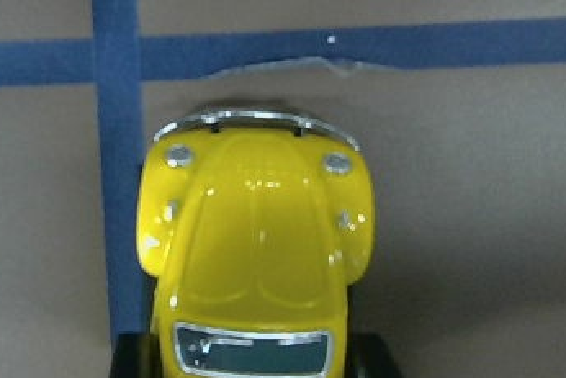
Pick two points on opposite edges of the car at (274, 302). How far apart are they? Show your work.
Physical size ~ 3.4 cm
Edge pixels: (154, 302), (347, 302)
Apparent size = 347 - 154 = 193 px
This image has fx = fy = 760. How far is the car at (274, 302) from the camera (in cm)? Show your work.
Depth = focal length * physical size / apparent size = 760 * 3.4 / 193 = 13.4 cm
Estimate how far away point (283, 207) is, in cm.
13.7
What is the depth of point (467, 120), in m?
0.168
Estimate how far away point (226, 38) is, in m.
0.166
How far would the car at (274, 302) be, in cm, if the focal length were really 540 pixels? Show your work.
Depth = focal length * physical size / apparent size = 540 * 3.4 / 193 = 9.5 cm
